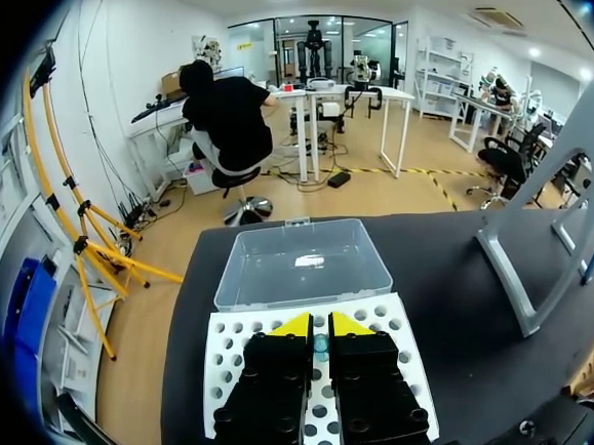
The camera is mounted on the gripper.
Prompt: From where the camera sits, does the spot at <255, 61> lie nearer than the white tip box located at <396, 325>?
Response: Nope

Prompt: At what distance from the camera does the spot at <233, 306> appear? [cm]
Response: 14 cm

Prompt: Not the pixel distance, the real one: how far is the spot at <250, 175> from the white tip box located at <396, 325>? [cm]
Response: 124 cm

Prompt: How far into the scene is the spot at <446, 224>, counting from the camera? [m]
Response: 0.26 m

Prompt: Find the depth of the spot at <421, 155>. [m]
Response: 2.07 m

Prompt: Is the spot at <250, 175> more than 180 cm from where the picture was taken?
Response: Nope

